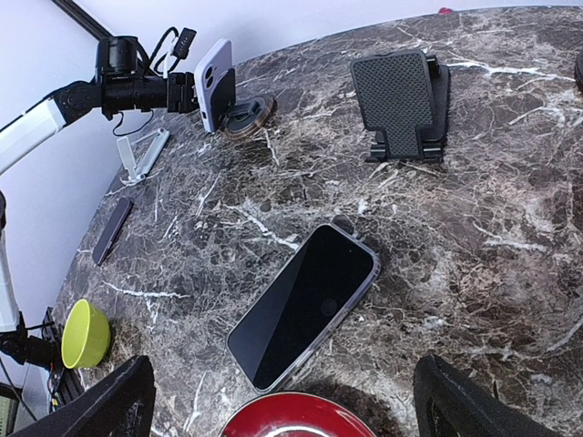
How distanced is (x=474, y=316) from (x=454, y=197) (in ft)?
0.32

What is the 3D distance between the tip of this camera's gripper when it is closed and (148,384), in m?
0.05

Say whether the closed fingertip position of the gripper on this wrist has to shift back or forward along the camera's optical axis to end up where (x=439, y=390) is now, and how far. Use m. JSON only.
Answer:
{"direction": "back", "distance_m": 0.018}

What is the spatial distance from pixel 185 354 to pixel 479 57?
0.46m

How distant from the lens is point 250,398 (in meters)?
0.24

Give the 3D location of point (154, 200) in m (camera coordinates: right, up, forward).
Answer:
(-0.228, 0.032, 0.520)

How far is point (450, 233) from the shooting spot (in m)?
0.21

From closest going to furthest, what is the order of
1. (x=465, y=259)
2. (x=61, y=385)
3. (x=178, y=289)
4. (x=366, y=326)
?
(x=465, y=259) < (x=366, y=326) < (x=178, y=289) < (x=61, y=385)

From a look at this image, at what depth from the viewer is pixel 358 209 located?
27.4 centimetres

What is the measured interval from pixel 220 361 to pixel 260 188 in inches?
7.78

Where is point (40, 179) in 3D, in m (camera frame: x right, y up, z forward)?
(-0.617, 0.100, 0.623)

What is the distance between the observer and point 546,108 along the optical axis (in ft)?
0.66

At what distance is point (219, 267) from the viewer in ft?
1.12

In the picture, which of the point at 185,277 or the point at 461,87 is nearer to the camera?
the point at 461,87

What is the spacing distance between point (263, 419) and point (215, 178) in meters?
0.32

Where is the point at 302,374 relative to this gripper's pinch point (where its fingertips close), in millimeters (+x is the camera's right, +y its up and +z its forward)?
(15, -72, 134)

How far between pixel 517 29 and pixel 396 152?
24.3cm

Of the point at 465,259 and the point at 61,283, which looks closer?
the point at 465,259

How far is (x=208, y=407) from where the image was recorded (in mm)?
258

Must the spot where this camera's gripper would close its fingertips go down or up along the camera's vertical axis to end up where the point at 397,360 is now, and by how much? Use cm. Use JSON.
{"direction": "down", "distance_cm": 4.7}

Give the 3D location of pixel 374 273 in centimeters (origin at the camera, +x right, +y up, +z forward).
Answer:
(6.9, -4.1, 22.6)

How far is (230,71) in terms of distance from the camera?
0.41m

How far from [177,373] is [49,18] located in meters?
0.92

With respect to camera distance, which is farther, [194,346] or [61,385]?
[61,385]

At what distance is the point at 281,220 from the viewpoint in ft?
1.05

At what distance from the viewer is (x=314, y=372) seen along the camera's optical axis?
0.22 metres

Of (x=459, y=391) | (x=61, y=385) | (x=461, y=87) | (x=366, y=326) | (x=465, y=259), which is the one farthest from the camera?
(x=61, y=385)
